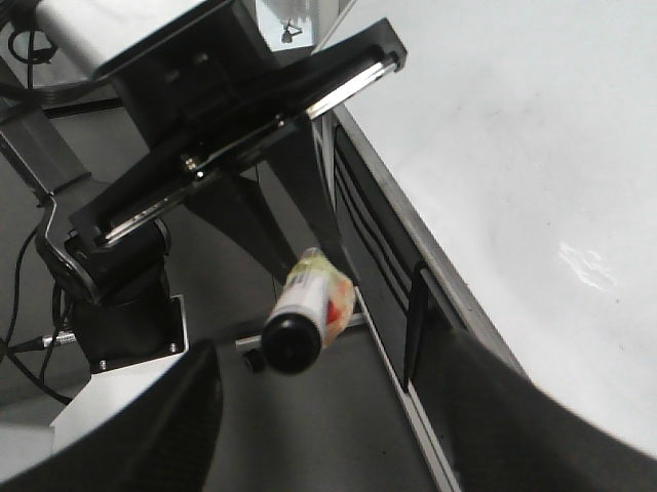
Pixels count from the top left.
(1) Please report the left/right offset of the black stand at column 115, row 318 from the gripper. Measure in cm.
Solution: Roughly 19.9 cm to the left for the black stand at column 115, row 318.
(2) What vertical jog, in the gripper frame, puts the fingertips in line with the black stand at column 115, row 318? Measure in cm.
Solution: The up/down offset of the black stand at column 115, row 318 from the tool axis, in the gripper's frame, is 16.8 cm down.
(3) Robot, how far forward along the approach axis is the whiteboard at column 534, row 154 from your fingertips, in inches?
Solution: The whiteboard at column 534, row 154 is 13.1 in ahead.
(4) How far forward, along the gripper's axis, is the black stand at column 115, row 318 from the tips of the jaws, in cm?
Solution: 31.9 cm from the fingertips.
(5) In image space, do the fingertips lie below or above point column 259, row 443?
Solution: In the image, the fingertips are above point column 259, row 443.
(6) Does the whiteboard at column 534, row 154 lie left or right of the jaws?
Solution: Easy: right.
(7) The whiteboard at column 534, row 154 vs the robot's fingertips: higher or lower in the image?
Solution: In the image, the whiteboard at column 534, row 154 appears higher than the robot's fingertips.
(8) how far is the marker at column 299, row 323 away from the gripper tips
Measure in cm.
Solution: It measures 1.6 cm.
